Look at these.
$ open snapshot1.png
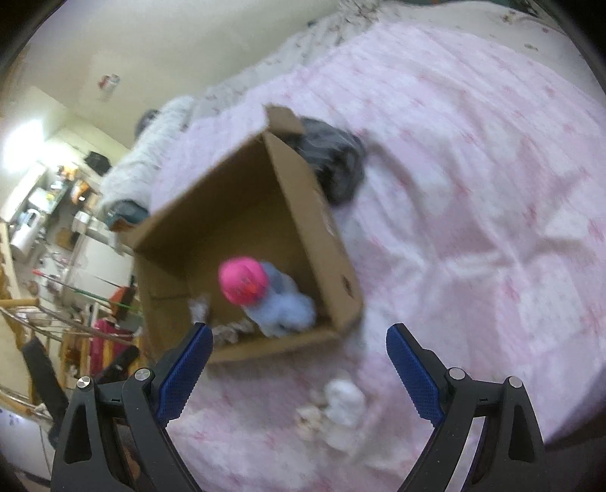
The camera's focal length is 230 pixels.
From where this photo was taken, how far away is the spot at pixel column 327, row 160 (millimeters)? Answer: 268 millimetres
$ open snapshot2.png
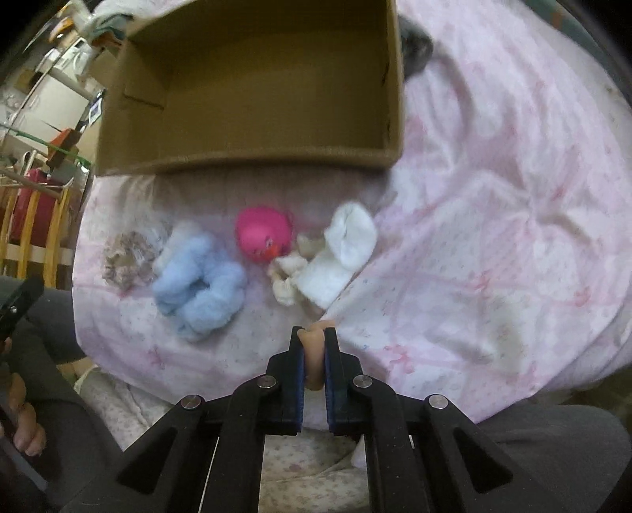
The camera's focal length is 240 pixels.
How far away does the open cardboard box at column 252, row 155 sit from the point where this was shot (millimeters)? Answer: 172 millimetres
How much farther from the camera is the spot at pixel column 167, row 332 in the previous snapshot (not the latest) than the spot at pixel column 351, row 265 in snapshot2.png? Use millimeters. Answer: 114 millimetres
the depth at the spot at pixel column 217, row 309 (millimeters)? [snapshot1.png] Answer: 338 millimetres
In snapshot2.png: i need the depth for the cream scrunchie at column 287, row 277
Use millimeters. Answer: 212 millimetres
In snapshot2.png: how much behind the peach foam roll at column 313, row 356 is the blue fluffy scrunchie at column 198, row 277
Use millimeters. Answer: 100 millimetres
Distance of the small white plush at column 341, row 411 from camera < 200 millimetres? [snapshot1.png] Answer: Yes
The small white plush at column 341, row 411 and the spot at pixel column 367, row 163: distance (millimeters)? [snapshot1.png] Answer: 295 millimetres
